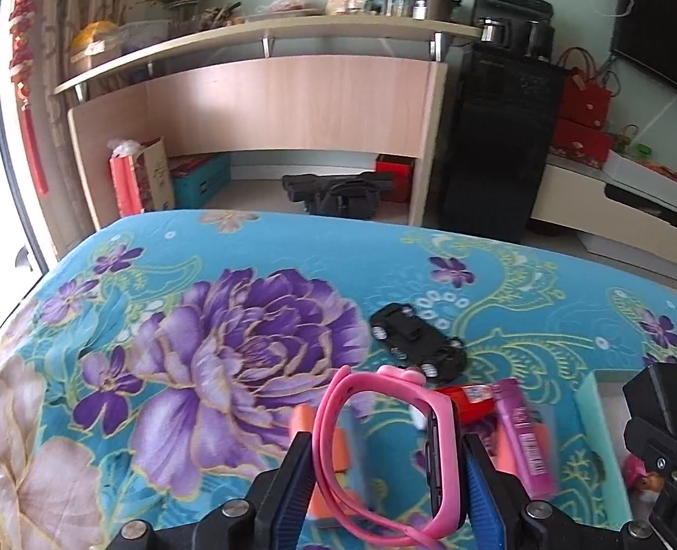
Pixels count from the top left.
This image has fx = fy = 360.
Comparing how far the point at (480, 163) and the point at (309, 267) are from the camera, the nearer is the point at (309, 267).
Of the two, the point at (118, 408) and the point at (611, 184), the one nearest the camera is the point at (118, 408).
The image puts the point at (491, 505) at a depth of 7cm.
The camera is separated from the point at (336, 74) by 118cm.
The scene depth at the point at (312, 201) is 125cm.
